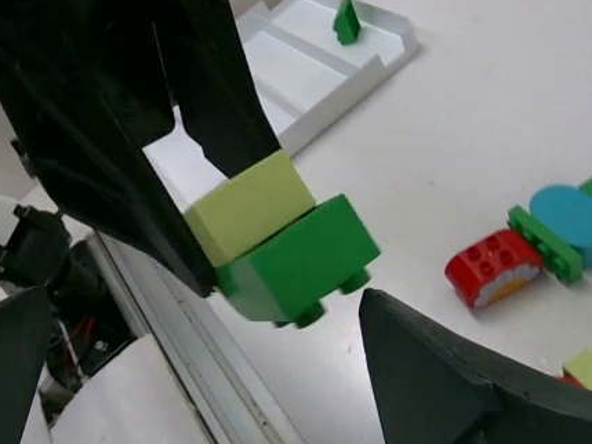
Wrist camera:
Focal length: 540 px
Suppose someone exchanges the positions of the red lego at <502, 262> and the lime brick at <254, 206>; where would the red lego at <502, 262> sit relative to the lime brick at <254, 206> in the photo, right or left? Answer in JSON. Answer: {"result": "left"}
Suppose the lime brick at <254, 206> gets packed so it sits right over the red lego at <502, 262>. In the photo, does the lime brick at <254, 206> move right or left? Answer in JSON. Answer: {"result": "right"}
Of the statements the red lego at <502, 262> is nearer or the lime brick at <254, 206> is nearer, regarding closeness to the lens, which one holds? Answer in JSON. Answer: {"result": "the lime brick is nearer"}
